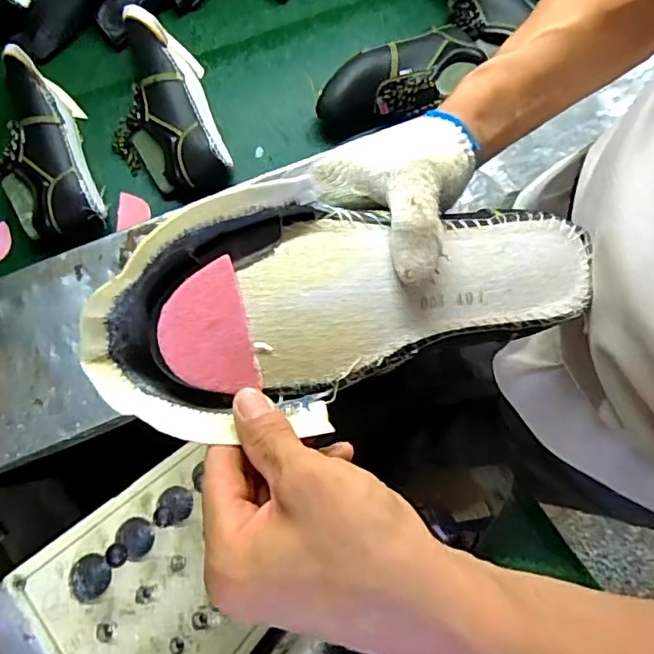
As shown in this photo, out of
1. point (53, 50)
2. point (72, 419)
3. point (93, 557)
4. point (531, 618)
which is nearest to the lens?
point (531, 618)

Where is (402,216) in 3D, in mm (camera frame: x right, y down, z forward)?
(39, -60, 302)

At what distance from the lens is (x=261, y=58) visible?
86.4cm

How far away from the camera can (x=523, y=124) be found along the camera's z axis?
37.8 cm

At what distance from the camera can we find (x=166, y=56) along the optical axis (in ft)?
2.483

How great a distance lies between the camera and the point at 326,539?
0.236m

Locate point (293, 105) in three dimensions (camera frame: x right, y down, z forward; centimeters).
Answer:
(-5.3, -34.6, 83.7)

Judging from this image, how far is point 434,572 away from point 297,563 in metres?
0.052

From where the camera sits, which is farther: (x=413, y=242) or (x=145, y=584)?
(x=145, y=584)

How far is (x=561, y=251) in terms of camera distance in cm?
35.9

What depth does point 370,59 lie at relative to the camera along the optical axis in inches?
30.90

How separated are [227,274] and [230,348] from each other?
0.126ft

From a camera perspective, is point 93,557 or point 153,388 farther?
point 93,557

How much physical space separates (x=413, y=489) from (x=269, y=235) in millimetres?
1037

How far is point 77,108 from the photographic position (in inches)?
32.03

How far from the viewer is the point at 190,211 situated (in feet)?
0.906

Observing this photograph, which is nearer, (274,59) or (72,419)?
(72,419)

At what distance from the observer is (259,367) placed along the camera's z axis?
29.7 cm

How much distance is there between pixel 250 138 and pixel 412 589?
0.726 metres

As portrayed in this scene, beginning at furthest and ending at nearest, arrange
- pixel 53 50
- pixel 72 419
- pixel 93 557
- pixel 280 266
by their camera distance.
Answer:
pixel 53 50 > pixel 72 419 > pixel 93 557 > pixel 280 266

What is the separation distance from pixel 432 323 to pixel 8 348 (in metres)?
0.599

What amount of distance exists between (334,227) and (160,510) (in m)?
0.427

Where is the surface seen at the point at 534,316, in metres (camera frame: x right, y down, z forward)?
(0.123, -0.009, 0.352)
